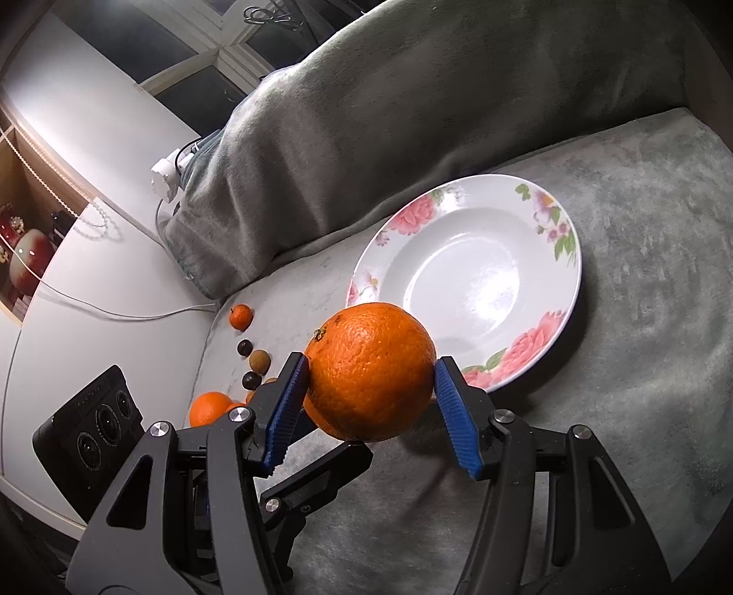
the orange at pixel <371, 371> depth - 10.8 cm
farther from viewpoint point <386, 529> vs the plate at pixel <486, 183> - The plate at pixel <486, 183>
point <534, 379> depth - 13.4 cm
